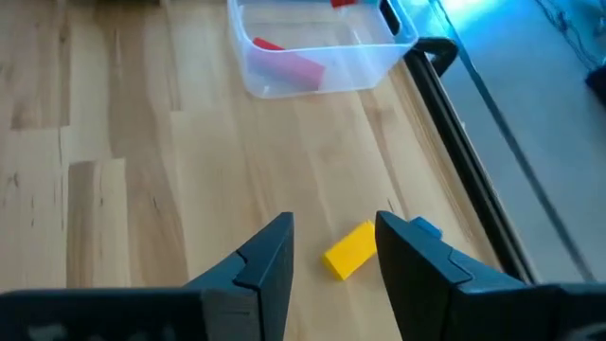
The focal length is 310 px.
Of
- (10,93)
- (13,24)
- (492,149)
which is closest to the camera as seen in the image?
(10,93)

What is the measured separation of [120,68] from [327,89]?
0.229m

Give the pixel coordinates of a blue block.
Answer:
(427, 227)

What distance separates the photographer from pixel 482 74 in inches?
75.86

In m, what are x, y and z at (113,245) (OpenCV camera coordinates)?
(-0.164, 0.062, 0.255)

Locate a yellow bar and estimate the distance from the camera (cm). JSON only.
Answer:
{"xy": [350, 248], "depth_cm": 29.1}

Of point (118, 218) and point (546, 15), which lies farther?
point (546, 15)

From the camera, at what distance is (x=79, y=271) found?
24.2cm

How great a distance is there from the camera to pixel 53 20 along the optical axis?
0.328 metres

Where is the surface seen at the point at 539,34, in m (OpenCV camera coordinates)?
(1.738, -1.036, 2.296)

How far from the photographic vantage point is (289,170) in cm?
32.6

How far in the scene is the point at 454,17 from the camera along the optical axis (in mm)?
2125

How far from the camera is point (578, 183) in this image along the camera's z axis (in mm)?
1730

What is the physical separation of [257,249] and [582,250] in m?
2.061

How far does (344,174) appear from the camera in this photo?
341mm

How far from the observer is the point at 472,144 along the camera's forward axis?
0.387m

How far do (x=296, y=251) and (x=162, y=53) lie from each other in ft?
0.872

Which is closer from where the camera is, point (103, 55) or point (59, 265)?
point (59, 265)
